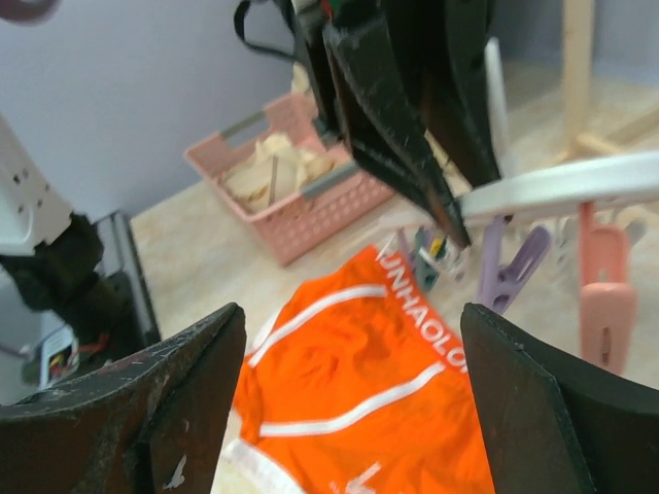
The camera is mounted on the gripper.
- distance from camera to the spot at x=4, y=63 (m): 0.65
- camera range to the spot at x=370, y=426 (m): 0.34
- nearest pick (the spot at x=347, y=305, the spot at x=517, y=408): spot at x=517, y=408
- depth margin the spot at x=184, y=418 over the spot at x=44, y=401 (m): 0.03
